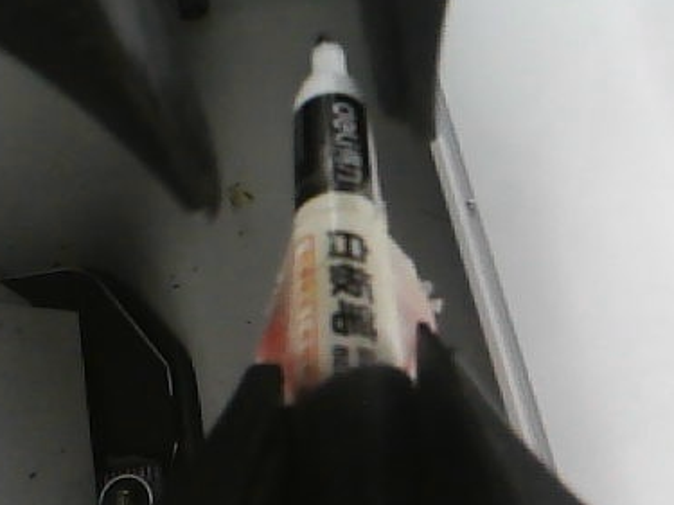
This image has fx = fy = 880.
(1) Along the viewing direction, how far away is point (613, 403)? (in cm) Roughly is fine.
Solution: approx. 37 cm
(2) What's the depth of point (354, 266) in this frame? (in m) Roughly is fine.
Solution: approx. 0.14 m
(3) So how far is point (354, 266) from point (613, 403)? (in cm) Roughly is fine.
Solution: approx. 26 cm
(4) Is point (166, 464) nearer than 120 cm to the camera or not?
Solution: yes
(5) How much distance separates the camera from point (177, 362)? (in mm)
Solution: approx. 1050 mm
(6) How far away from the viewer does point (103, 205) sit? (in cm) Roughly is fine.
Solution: approx. 113 cm
